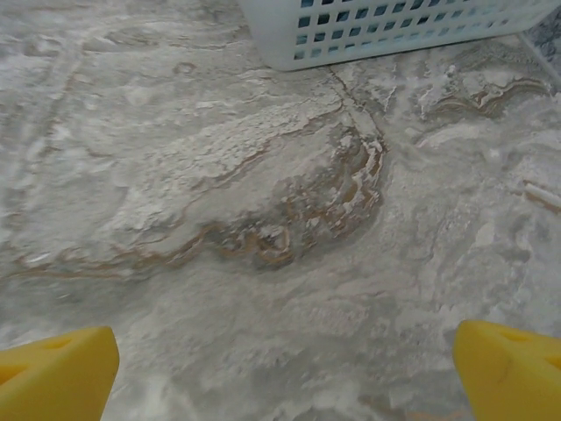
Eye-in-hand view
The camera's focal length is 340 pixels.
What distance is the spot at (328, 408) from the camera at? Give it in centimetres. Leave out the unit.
14

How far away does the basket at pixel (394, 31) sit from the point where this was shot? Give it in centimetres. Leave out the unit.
20

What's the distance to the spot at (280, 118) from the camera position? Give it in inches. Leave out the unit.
8

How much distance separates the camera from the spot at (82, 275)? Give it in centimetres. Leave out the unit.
17

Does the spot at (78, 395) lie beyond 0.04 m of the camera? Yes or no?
Yes

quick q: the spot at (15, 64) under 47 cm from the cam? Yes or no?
Yes

